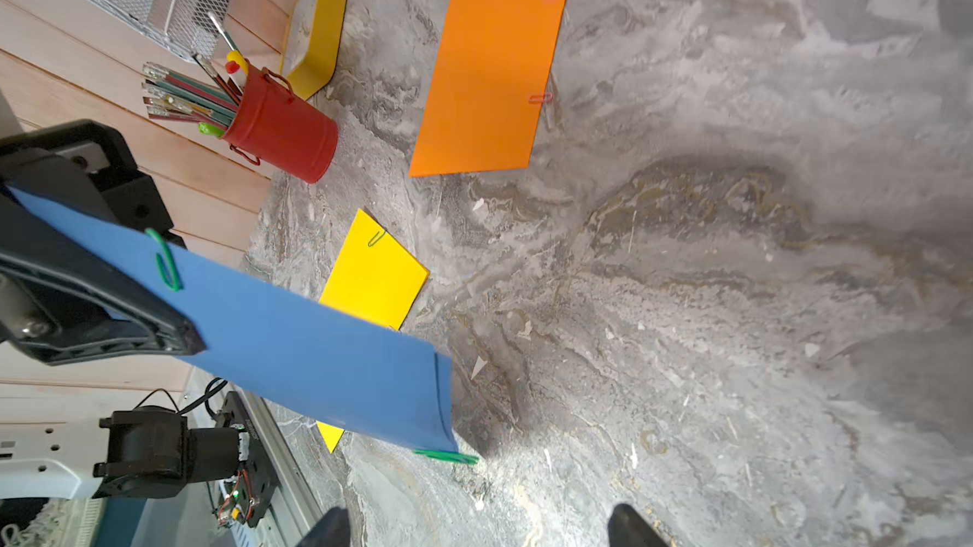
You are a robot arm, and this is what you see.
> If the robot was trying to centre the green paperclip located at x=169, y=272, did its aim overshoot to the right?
yes
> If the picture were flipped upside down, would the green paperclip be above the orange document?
yes
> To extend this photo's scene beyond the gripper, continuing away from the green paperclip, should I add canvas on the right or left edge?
right
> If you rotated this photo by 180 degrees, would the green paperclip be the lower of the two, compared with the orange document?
no
